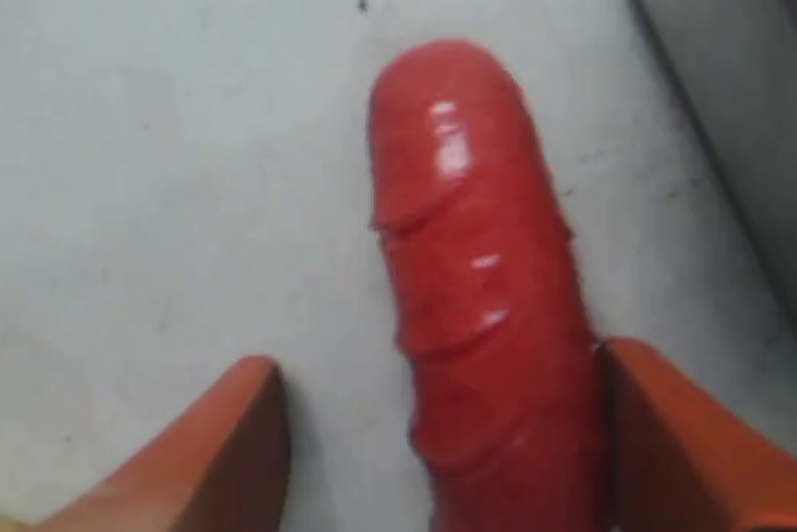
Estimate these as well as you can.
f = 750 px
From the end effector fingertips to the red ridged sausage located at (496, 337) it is 2.5cm.
